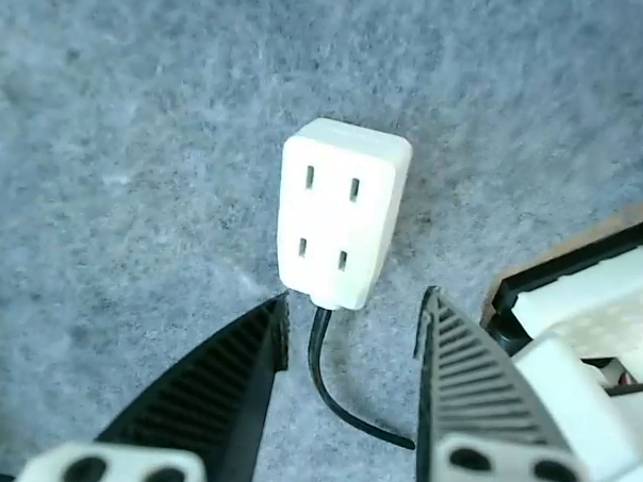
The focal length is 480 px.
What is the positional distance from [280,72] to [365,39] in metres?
0.02

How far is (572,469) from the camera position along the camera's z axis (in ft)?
0.24

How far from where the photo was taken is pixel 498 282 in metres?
0.18

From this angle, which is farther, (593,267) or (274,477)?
(274,477)

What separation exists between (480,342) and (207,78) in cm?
9.0

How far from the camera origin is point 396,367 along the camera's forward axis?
7.85 inches

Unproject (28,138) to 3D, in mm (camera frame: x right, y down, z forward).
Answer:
(-75, -26, 122)

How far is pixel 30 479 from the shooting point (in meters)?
0.07

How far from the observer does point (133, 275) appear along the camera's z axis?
5.97 inches

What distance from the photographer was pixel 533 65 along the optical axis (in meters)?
0.13

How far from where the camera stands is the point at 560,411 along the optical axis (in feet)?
0.47

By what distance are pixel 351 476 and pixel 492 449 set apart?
190mm

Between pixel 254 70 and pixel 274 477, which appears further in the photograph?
pixel 274 477

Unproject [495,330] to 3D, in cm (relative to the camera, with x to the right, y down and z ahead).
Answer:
(6.7, 3.4, 18.7)

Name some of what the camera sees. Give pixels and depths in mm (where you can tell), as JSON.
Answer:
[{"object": "black cord", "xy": [314, 361]}, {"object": "white outlet socket", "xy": [341, 206], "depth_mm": 124}]

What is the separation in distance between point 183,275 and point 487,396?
0.332 ft

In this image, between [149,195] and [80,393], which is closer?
[149,195]

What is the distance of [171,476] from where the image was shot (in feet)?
0.24
